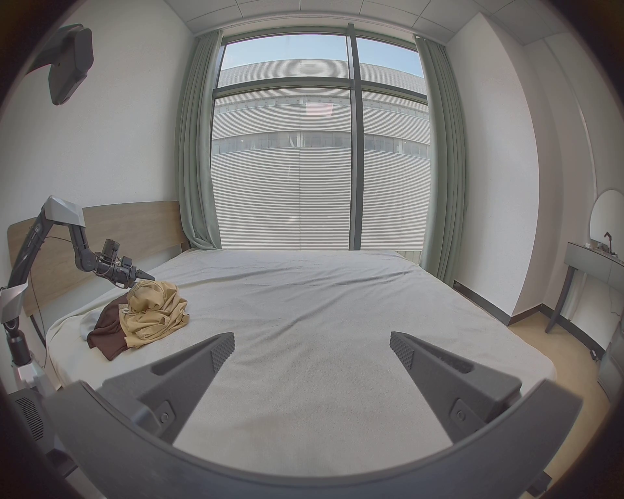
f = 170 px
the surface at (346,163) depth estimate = 57.1 inches.
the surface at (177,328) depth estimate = 18.0 inches.
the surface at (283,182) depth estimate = 58.0 inches.
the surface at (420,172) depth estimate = 53.6 inches.
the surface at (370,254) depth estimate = 53.5 inches.
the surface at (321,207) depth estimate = 60.6 inches.
